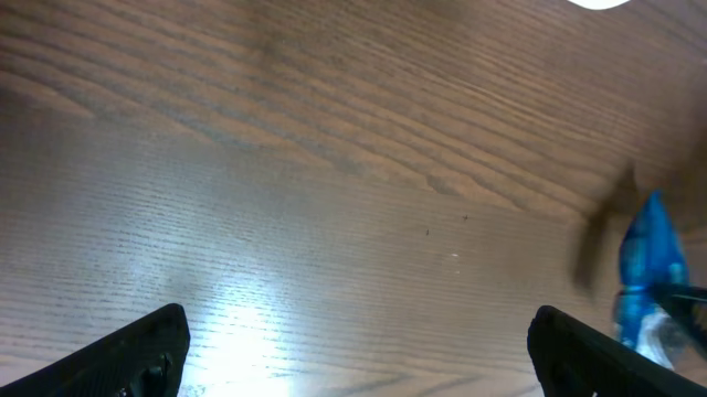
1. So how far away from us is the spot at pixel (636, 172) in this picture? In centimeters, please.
36.6 cm
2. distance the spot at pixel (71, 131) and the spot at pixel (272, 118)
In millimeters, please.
127 mm
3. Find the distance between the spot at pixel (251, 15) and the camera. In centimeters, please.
24.0 cm
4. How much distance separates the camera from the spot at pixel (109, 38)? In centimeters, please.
22.1 cm
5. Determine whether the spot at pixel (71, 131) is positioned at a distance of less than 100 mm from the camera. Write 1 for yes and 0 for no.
0
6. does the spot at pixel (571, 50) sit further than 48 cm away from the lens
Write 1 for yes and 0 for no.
0
